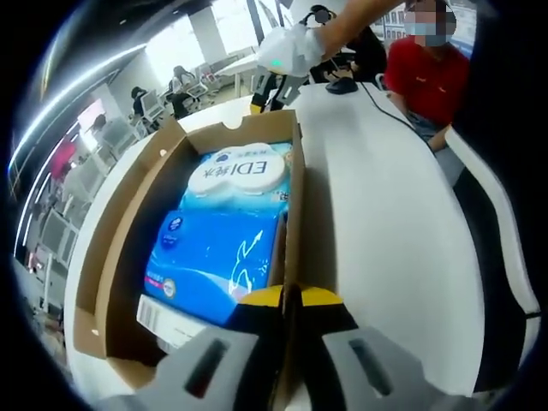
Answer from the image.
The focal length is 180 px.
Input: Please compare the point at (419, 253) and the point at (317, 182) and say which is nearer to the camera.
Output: the point at (419, 253)
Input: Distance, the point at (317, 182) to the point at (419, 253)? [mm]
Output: 155 millimeters
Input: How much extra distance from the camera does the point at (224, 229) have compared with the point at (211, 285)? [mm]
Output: 27 millimeters
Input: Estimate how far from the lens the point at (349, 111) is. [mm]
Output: 328 millimeters
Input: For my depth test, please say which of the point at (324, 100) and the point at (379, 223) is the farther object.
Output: the point at (324, 100)
